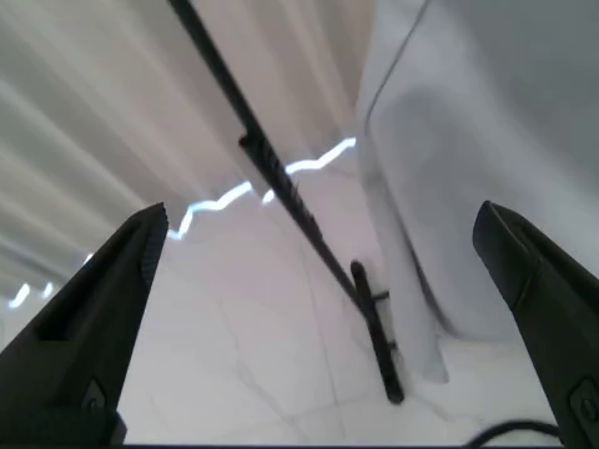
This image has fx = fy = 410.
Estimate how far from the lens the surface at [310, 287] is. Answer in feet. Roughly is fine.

Maybe 4 feet.

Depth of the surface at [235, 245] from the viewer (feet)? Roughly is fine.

It's 5 feet away.

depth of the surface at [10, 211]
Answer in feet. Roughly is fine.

The depth is 4 feet.

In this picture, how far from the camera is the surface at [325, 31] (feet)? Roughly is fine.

4 feet or so.

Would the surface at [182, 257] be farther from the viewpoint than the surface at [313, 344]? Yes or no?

yes

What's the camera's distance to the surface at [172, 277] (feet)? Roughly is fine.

Maybe 5 feet.

